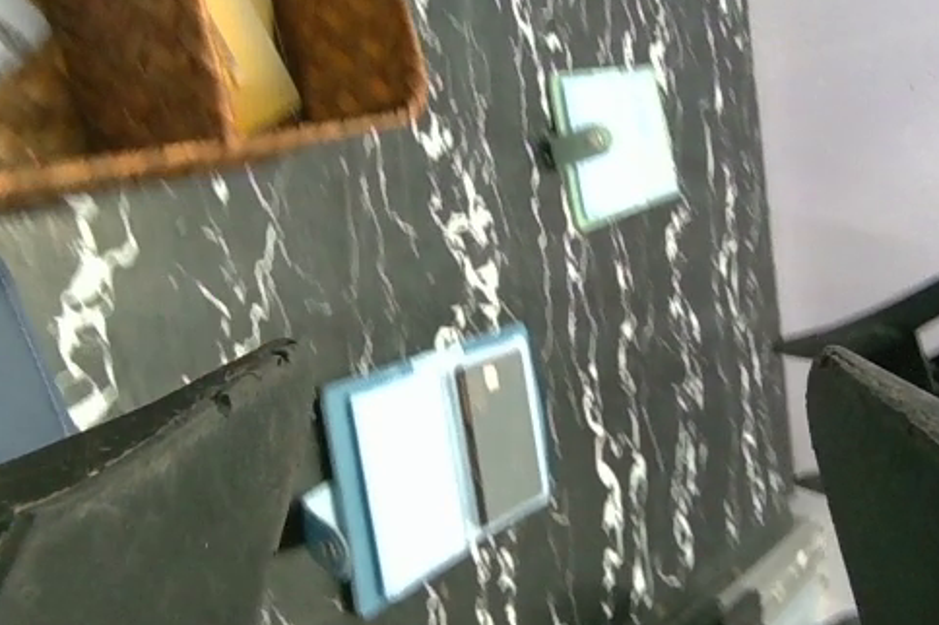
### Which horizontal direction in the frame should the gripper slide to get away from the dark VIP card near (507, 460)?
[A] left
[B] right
B

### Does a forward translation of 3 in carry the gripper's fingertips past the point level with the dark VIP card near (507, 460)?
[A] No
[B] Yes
A

